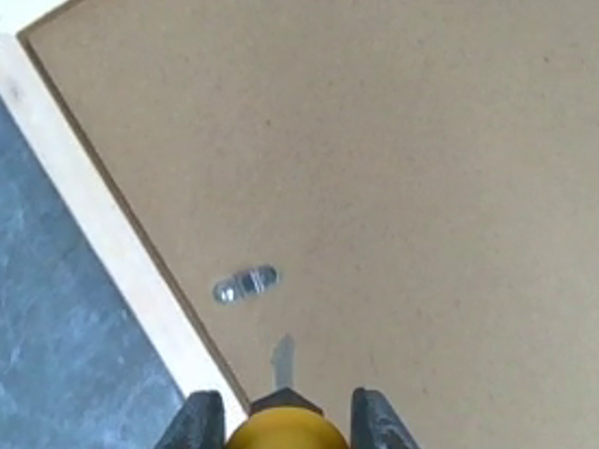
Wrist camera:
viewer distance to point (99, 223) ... 321 millimeters
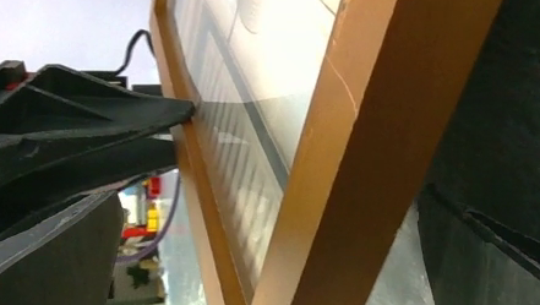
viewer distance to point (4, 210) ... 241 millimeters
